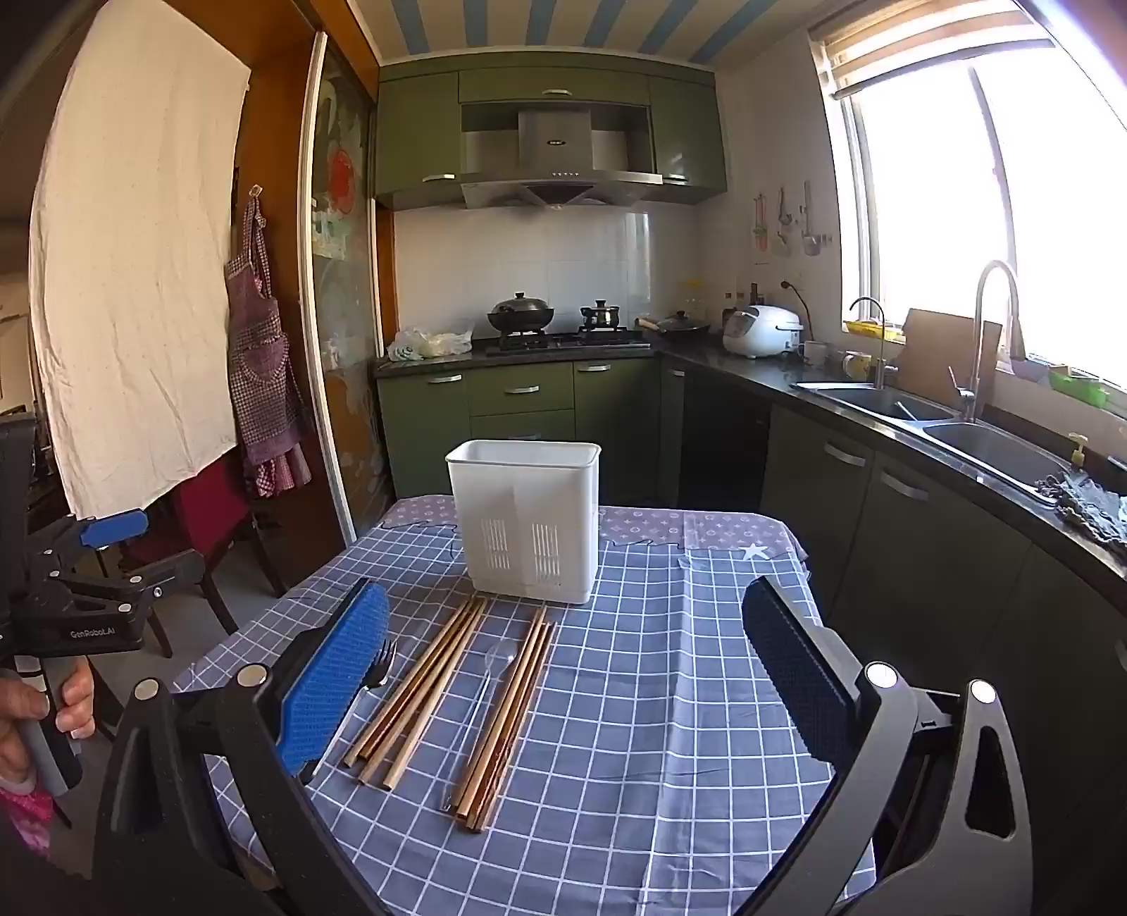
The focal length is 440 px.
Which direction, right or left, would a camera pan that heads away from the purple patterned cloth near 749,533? Left
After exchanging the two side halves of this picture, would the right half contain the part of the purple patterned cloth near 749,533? No
